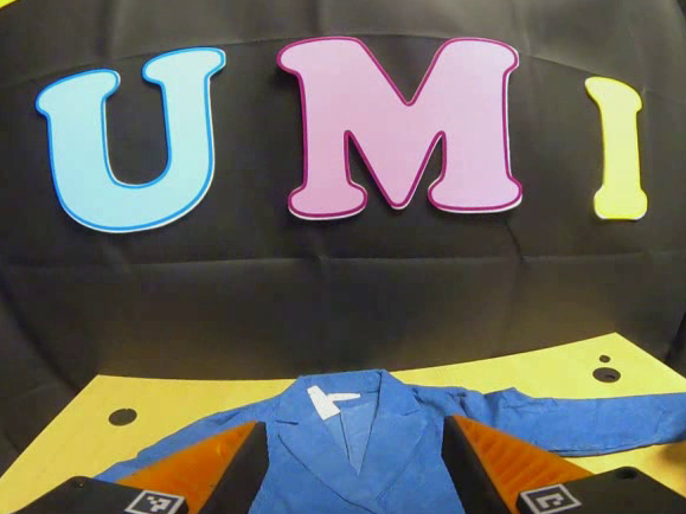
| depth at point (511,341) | 0.700 m. |
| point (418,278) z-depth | 0.640 m. |
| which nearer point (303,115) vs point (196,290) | Point (303,115). |
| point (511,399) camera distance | 0.566 m. |
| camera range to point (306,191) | 0.576 m. |
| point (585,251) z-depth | 0.608 m. |
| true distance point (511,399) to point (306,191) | 0.527 m. |
